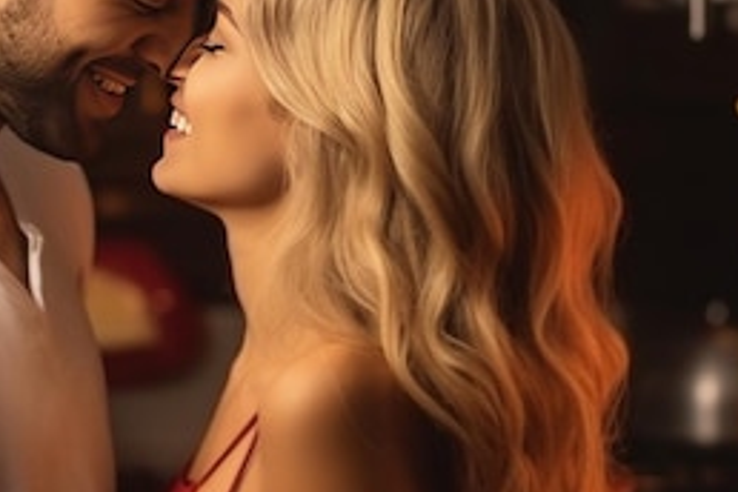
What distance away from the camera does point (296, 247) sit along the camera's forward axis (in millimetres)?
1992

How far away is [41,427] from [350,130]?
10.8 inches

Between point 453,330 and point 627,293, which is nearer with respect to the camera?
point 453,330

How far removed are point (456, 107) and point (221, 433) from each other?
0.29m

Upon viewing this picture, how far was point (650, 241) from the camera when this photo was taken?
4.02 m

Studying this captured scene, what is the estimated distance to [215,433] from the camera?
212cm

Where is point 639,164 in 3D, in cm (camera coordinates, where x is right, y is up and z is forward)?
(35, 11, 398)

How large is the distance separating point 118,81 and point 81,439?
0.24 meters

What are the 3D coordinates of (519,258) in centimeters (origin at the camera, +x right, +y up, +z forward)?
(10, -1, 204)

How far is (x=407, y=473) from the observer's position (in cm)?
191

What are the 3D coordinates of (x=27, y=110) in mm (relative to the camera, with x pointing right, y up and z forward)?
(-223, 89, 2011)

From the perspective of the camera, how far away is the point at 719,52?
9.70 ft

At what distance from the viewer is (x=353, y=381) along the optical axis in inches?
75.3

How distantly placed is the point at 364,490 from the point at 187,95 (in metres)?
0.32

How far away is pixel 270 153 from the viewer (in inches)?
80.2

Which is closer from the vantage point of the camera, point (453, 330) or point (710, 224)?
point (453, 330)

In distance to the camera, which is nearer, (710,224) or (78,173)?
(78,173)

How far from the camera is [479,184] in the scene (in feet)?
6.49

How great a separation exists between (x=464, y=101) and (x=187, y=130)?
204 mm

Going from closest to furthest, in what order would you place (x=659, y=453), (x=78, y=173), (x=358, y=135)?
(x=358, y=135)
(x=78, y=173)
(x=659, y=453)

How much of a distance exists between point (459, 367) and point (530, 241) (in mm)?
131

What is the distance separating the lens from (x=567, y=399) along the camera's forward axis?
81.9 inches

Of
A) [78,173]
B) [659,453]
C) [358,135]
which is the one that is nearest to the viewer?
[358,135]
